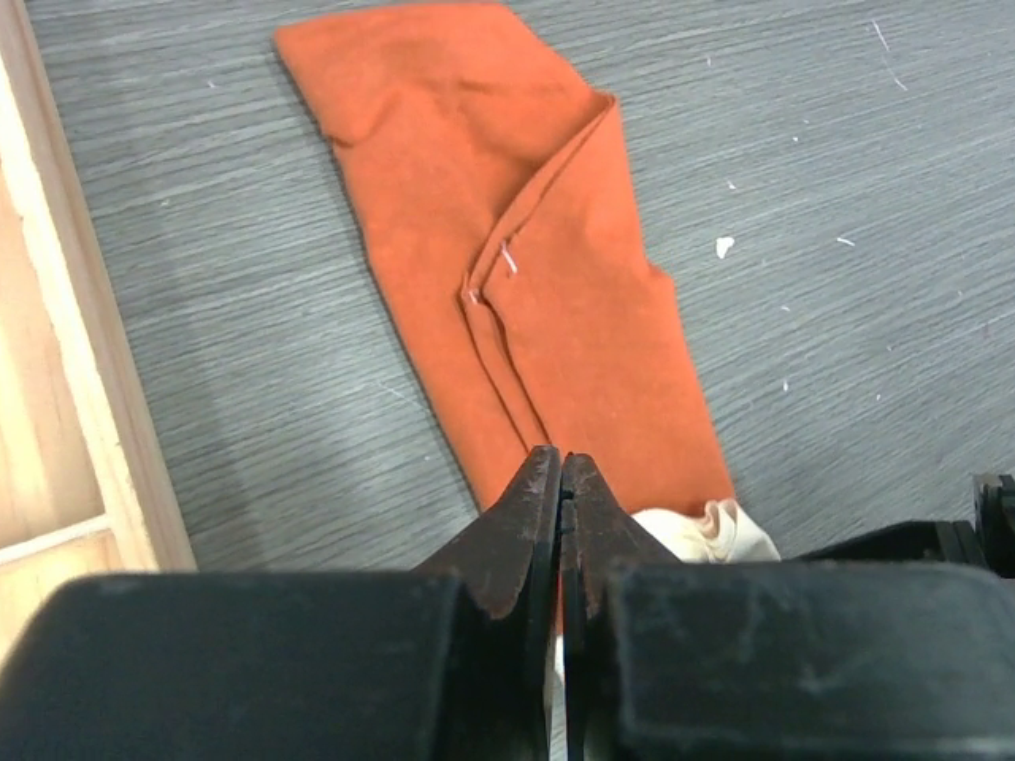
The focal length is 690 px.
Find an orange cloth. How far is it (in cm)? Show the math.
Pixel: (473, 133)
Endpoints: (390, 313), (635, 210)
Apparent size = sqrt((635 - 390)^2 + (313 - 210)^2) = 266 px
Physical size: about 9.8 cm
Depth = focal length * physical size / apparent size = 690 * 9.8 / 266 = 25.4 cm
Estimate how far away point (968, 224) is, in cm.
33.5
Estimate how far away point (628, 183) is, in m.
0.26
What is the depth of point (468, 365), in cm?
23.0
